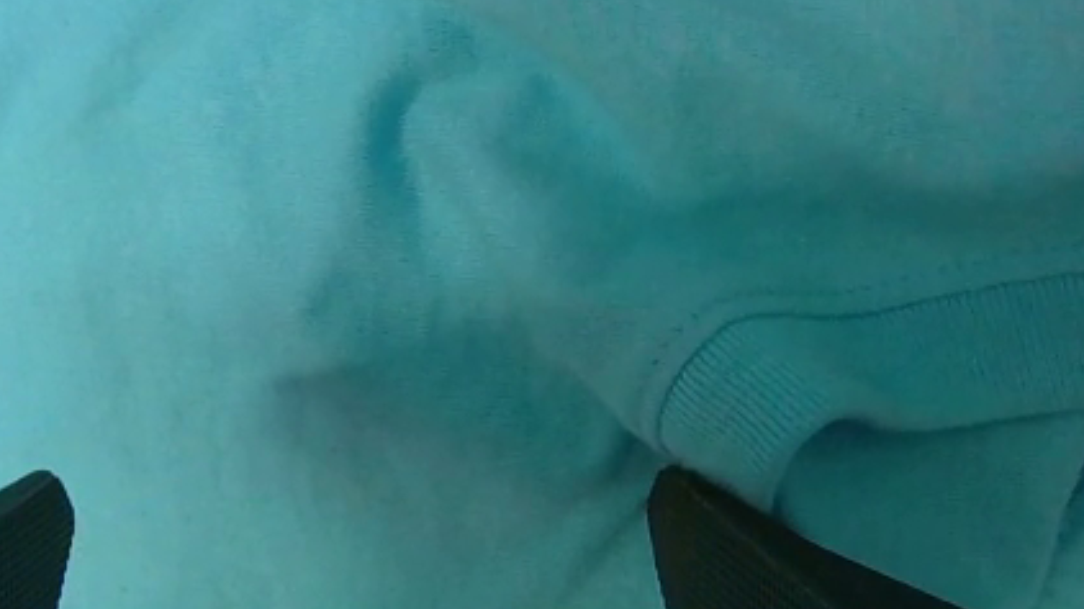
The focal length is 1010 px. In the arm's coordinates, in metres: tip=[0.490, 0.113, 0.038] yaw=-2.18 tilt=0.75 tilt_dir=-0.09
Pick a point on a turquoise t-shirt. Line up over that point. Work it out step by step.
Turquoise t-shirt: at (350, 150)
Spot straight below the gripper: (405, 455)
Error right in the picture ≈ -0.007 m
Error up in the picture ≈ 0.049 m
Picture right, in the arm's axes = (cos(yaw), sin(yaw)) = (cos(-2.18), sin(-2.18)) = (-0.572, -0.820)
Picture up, in the arm's axes = (-sin(yaw), cos(yaw)) = (0.820, -0.572)
Move = error right × picture right + error up × picture up = -0.007 × (-0.572, -0.820) + 0.049 × (0.820, -0.572) = (0.044, -0.022) m
Goal = tip + move = (0.490, 0.113) + (0.044, -0.022) = (0.534, 0.091) m
Length of the move = √(0.044² + (-0.022)²) = 0.049 m
Lined up before the move (within 0.02 m)? 0.049 ≥ 0.02, so no
